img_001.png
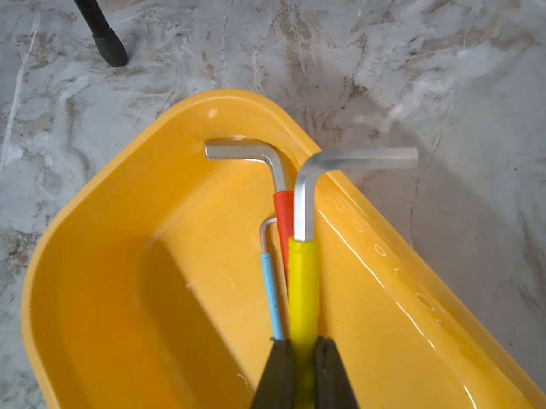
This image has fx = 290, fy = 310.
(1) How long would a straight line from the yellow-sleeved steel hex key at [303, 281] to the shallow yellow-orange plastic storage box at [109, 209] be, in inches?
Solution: 5.3in.
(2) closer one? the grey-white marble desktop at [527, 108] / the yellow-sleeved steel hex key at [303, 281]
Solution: The yellow-sleeved steel hex key.
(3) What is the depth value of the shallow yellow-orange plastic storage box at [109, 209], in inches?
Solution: 7.0in.
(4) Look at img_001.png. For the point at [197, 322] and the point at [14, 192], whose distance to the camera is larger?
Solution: The point at [14, 192].
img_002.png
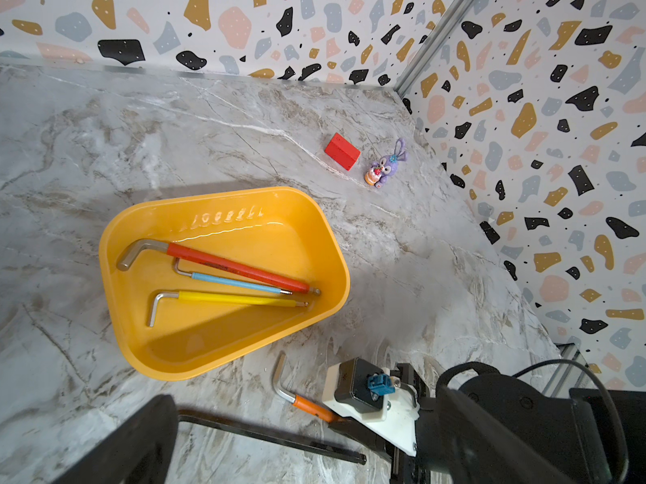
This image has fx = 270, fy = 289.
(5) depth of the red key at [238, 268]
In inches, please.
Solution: 12.7in.
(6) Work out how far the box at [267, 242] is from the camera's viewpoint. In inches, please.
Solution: 14.5in.
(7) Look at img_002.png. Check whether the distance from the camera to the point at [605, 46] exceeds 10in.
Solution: Yes.
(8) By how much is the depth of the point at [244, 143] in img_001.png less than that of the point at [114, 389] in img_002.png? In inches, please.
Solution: 1.9in.
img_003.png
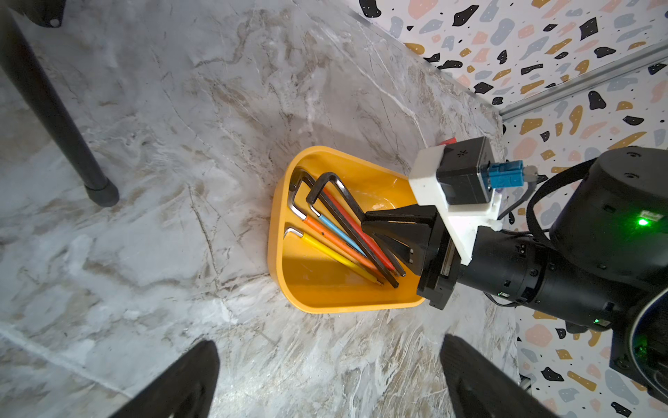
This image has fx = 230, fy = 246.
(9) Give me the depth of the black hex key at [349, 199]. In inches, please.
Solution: 11.0in.
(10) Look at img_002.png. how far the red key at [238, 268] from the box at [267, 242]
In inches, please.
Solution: 2.4in.
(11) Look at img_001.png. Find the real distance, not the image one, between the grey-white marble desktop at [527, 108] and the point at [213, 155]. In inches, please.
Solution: 7.9in.
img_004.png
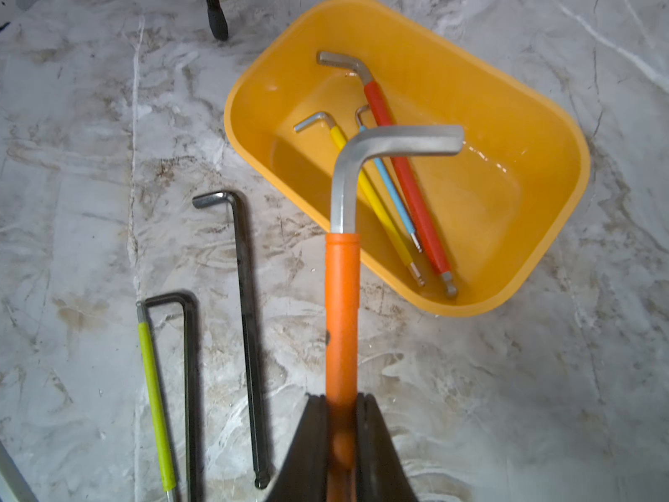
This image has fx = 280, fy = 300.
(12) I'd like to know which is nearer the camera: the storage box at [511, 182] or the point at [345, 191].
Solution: The point at [345, 191].
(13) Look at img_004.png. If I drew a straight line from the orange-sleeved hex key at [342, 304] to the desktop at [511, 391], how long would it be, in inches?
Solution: 7.7in.
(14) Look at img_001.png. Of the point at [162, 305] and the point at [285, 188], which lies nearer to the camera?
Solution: The point at [285, 188].
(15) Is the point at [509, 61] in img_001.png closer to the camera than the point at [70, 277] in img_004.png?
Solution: Yes.
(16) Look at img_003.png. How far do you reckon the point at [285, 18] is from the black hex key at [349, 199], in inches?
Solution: 9.5in.
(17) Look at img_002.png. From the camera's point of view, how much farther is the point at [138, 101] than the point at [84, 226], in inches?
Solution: 3.7in.
